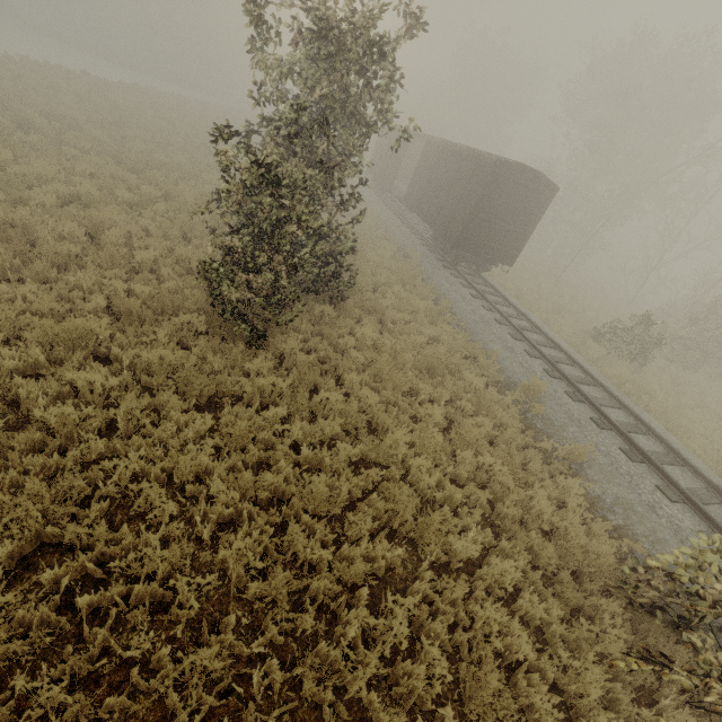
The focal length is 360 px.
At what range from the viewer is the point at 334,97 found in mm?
6391

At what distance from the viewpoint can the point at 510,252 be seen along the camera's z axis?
16.7 meters

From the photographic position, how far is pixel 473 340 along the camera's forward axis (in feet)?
39.3

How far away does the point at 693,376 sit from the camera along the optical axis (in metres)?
17.2

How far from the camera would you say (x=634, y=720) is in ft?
14.8

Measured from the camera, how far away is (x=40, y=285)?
22.7ft

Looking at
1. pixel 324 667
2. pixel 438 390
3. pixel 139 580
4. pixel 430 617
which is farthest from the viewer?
pixel 438 390

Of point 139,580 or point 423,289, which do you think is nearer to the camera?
point 139,580

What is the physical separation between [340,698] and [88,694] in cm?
232

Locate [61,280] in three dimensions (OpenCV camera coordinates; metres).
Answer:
(-5.80, -1.56, 7.00)

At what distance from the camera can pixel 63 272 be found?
7570mm

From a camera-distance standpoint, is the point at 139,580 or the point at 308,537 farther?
the point at 308,537

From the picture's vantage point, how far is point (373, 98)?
7.85 m

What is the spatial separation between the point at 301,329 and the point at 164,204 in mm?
8009

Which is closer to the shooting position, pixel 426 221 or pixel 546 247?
pixel 426 221

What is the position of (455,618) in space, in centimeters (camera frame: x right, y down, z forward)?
(125, 343, 480)

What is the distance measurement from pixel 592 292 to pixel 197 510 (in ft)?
106

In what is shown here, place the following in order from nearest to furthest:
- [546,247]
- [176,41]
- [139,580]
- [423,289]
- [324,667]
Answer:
1. [324,667]
2. [139,580]
3. [423,289]
4. [546,247]
5. [176,41]

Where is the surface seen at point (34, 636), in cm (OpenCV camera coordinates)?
(-289, 244, 320)

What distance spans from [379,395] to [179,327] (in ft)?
14.4

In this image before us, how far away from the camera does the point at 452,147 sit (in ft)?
57.1
